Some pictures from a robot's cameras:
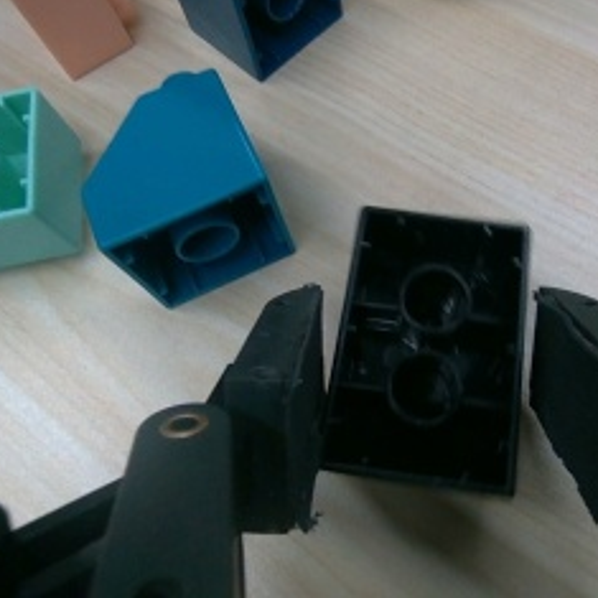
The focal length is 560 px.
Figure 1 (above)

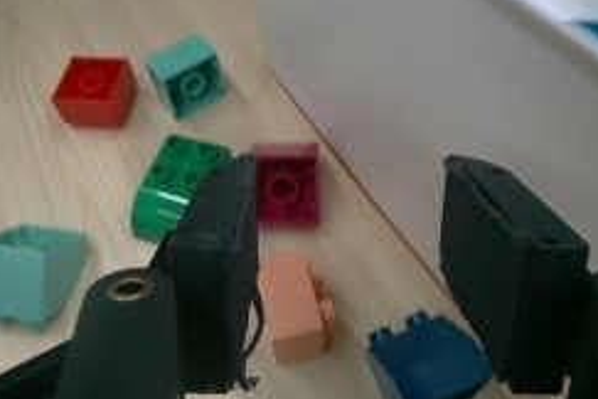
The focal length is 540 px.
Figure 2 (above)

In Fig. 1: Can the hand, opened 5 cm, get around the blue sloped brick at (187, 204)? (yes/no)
yes
